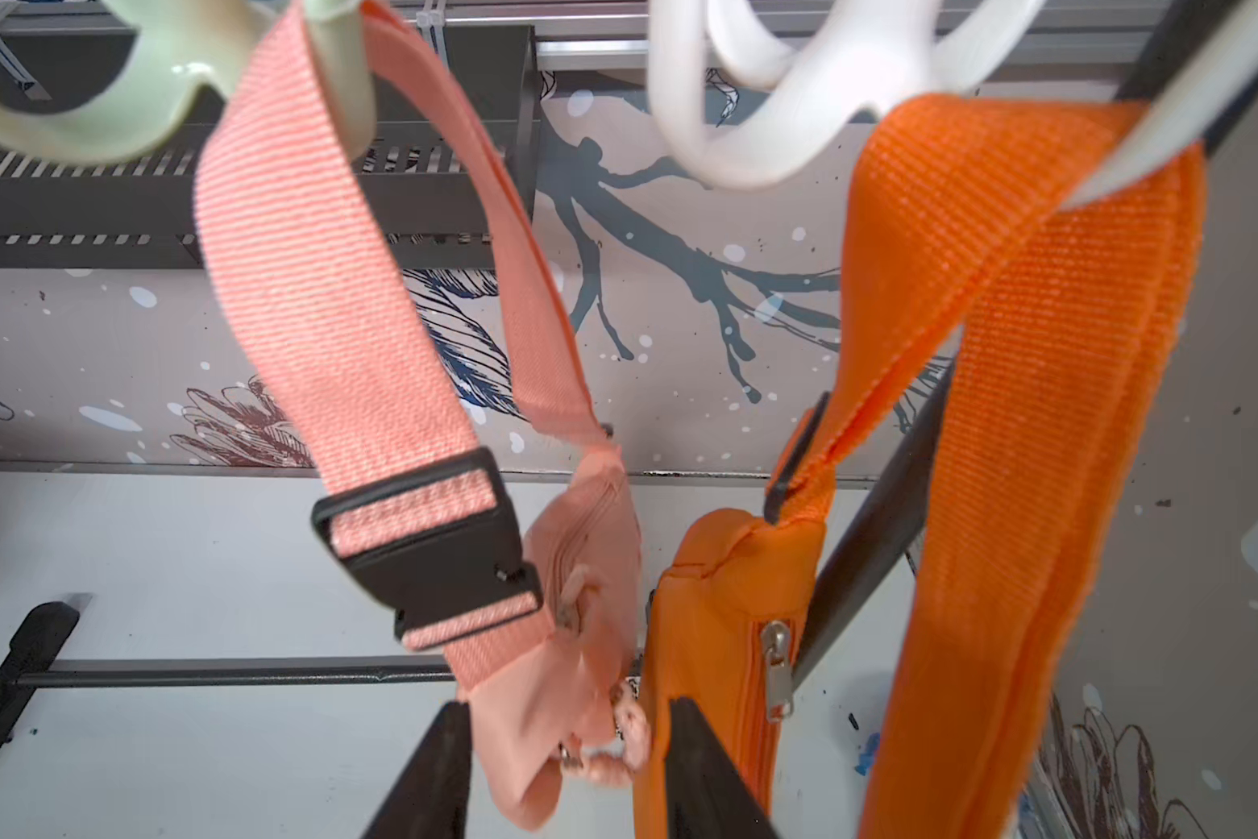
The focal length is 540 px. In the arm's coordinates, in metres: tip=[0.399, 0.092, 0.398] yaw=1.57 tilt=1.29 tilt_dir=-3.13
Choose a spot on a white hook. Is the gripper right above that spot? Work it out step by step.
White hook: pixel (761, 121)
Spot straight below the gripper: below the image
Gap right in the image ≈ 0.031 m
Gap up in the image ≈ 0.053 m
Image right, in the arm's axes = (cos(yaw), sin(yaw)) = (cos(1.57), sin(1.57)) = (0.001, 1.000)
Image up, in the arm's axes = (-sin(yaw), cos(yaw)) = (-1.000, 0.001)
Move = gap right × image right + gap up × image up = 0.031 × (0.001, 1.000) + 0.053 × (-1.000, 0.001) = (-0.053, 0.031) m
Target = tip + move = (0.399, 0.092) + (-0.053, 0.031) = (0.346, 0.123) m
Length of the move = √((-0.053)² + 0.031²) = 0.061 m
Lined up (within 0.02 m)? 0.061 ≥ 0.02, so no
